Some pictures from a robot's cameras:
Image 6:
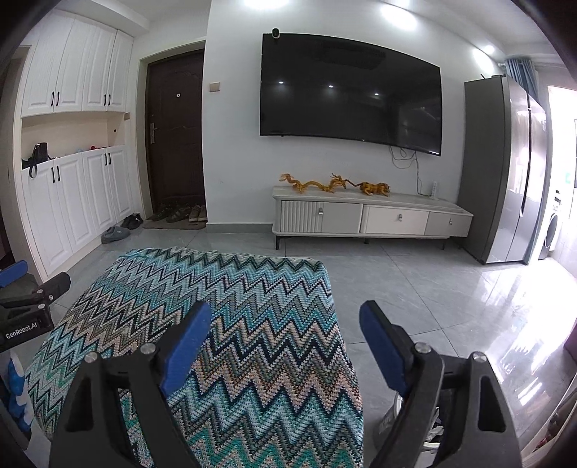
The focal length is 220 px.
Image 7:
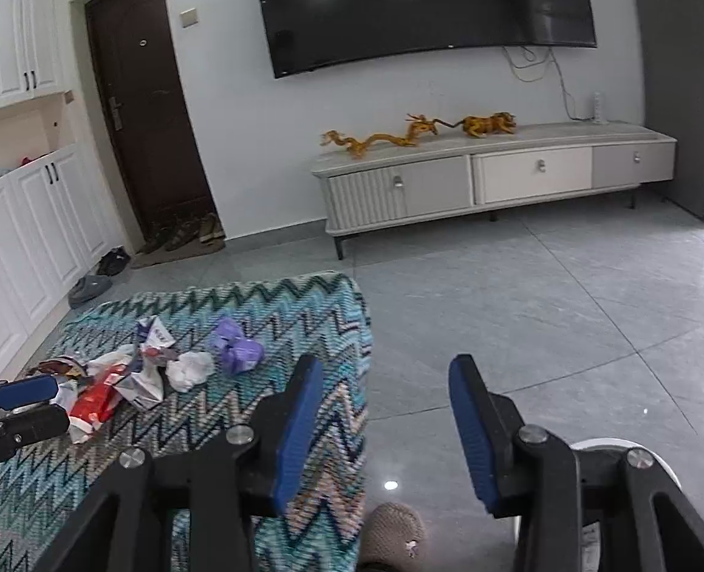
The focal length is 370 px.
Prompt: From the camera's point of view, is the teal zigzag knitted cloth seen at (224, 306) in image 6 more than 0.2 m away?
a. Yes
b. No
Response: a. Yes

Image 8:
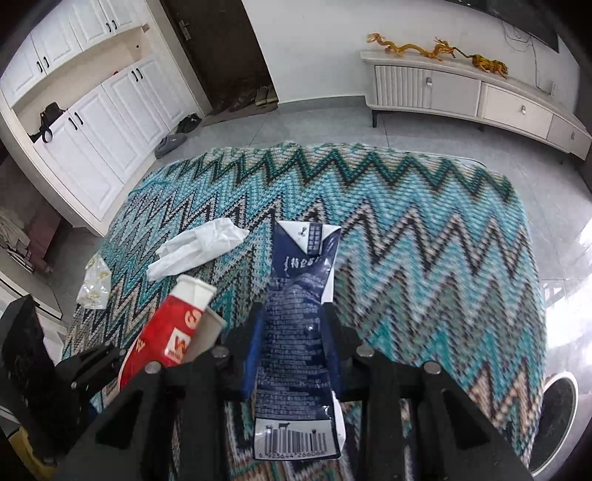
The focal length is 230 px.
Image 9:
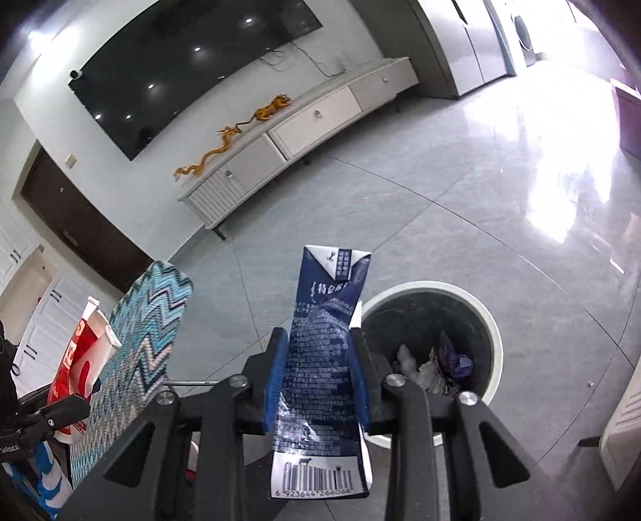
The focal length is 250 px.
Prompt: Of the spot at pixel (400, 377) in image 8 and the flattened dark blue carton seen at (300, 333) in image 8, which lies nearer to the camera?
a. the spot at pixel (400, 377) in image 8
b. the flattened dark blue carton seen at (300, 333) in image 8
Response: a. the spot at pixel (400, 377) in image 8

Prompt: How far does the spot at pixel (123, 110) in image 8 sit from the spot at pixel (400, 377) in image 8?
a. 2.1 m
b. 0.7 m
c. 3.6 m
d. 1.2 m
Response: a. 2.1 m

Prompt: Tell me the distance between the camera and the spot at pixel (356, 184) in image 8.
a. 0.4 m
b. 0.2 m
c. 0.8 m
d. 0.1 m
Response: b. 0.2 m

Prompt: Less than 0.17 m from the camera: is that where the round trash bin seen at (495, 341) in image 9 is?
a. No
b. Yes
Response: a. No

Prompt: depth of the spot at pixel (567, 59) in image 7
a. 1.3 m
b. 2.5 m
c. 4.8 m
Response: a. 1.3 m

